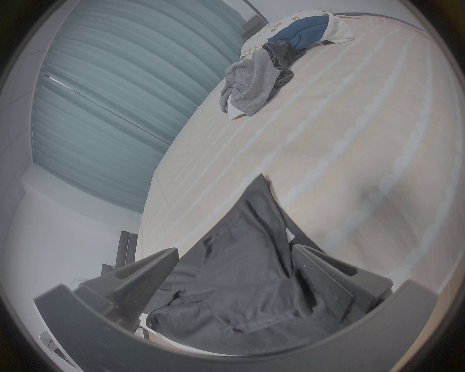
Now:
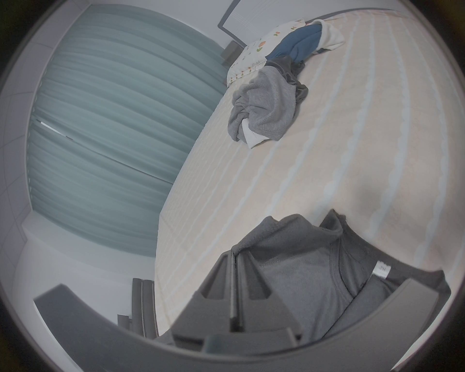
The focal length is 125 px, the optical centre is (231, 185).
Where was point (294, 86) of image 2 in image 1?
[279, 71]
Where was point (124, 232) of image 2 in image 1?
[119, 186]
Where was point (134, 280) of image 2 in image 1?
[123, 232]
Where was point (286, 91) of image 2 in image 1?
[268, 74]
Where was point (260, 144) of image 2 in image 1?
[238, 118]
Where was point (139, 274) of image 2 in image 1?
[127, 227]
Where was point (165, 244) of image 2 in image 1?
[153, 197]
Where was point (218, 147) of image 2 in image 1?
[211, 116]
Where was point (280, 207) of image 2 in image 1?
[232, 169]
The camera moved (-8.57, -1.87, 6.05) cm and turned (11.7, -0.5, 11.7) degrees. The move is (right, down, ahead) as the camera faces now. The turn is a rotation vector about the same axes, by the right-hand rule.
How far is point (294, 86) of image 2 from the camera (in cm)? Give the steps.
Match in image 1: (279, 71)
Lens distortion: too large to triangulate
Depth: about 23.5 cm
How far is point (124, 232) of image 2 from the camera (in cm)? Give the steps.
Match in image 1: (119, 186)
Lens distortion: too large to triangulate
Depth: about 147.2 cm
